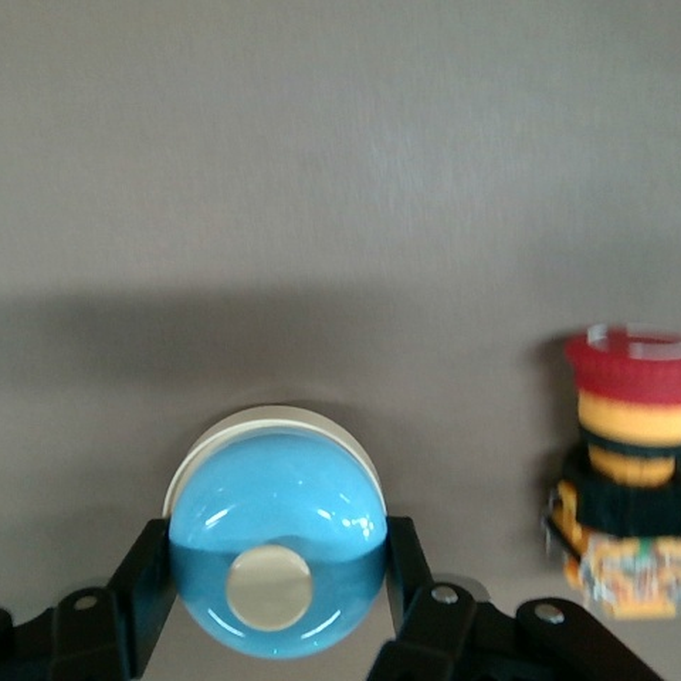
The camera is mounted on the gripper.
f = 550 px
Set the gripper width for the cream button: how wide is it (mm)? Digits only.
18
